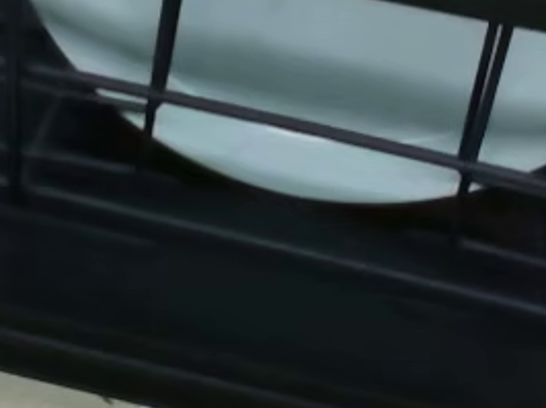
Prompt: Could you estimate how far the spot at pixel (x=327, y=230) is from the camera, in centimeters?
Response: About 37 cm

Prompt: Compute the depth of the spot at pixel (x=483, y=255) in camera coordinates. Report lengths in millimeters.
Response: About 371 mm

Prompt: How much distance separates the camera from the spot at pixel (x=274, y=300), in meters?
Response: About 0.34 m

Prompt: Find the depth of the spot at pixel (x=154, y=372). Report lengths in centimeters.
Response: About 31 cm

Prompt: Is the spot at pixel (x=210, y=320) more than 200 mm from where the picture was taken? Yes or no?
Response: Yes

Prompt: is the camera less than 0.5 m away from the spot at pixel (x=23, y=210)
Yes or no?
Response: Yes

